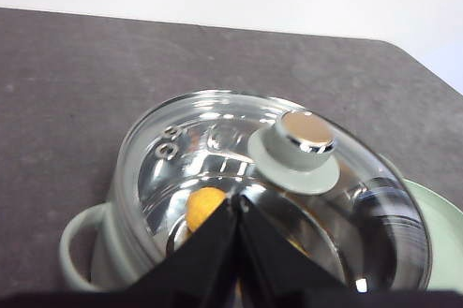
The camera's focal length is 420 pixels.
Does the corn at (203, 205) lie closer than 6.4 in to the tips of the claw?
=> no
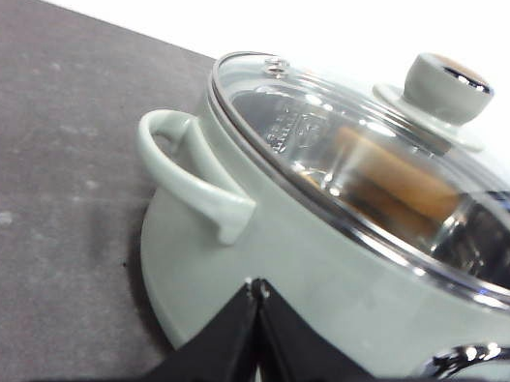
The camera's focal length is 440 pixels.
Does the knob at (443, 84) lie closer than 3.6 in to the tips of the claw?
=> no
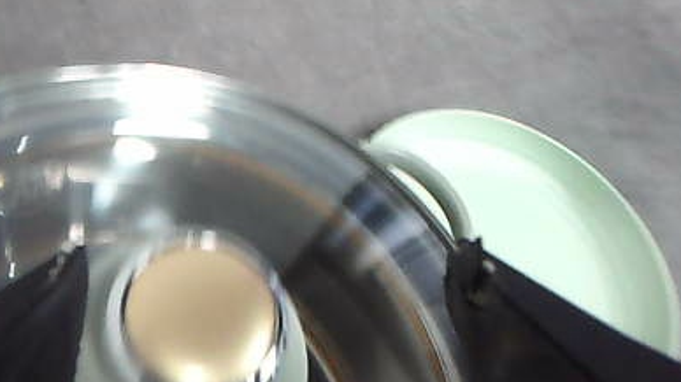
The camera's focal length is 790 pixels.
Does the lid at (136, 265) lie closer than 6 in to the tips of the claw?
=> yes
